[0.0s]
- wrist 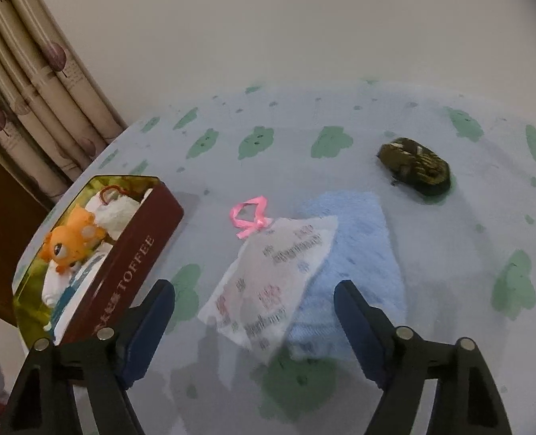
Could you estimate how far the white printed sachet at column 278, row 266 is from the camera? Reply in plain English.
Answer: 156 mm or so.
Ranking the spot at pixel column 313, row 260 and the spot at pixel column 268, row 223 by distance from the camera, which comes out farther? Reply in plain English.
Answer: Probably the spot at pixel column 268, row 223.
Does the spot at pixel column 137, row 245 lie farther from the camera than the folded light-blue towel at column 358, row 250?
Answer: yes
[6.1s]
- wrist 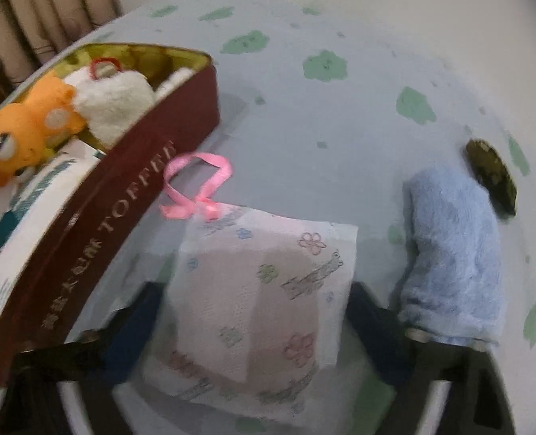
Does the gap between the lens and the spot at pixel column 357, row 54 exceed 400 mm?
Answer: no
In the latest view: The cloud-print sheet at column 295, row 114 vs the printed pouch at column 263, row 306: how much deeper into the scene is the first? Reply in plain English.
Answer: Depth difference is 59 mm.
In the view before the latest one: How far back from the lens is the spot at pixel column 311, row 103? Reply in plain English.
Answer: Around 325 mm.
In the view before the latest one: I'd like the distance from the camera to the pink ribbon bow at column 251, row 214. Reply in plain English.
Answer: Around 231 mm.
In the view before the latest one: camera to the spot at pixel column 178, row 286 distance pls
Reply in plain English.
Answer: Approximately 202 mm.
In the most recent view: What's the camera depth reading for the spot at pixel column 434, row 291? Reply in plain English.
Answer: Somewhere near 90 mm.
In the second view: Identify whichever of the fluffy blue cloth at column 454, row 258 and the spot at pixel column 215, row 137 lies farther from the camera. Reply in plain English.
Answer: It would be the spot at pixel column 215, row 137.
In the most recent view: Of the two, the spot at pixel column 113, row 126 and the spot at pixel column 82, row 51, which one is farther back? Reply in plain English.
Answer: the spot at pixel column 82, row 51
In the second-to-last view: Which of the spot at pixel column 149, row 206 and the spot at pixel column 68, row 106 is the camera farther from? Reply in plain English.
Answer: The spot at pixel column 68, row 106.
